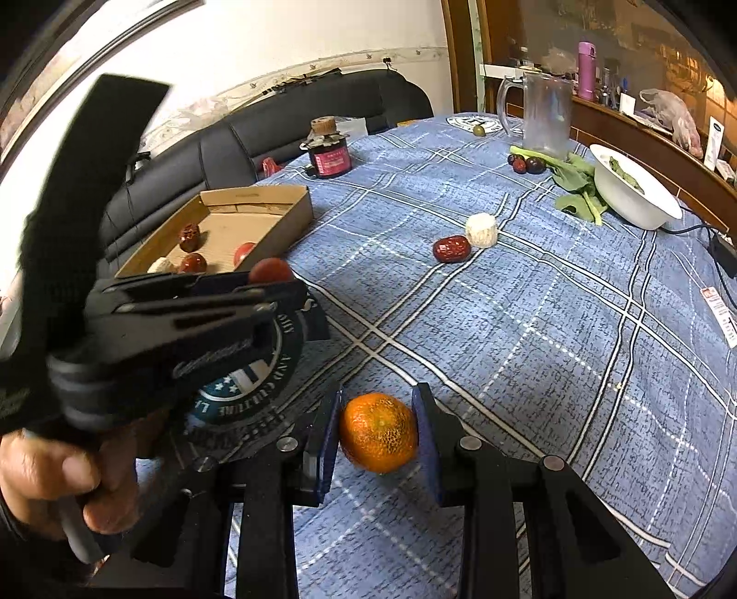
pixel (382, 354) range from camera	7.2 inches
pixel (448, 515) or pixel (319, 101) nearer camera	Pixel (448, 515)
distance from pixel (314, 188) to pixel (315, 546)	15.3 inches
camera-to-pixel (324, 339) distance	7.8 inches
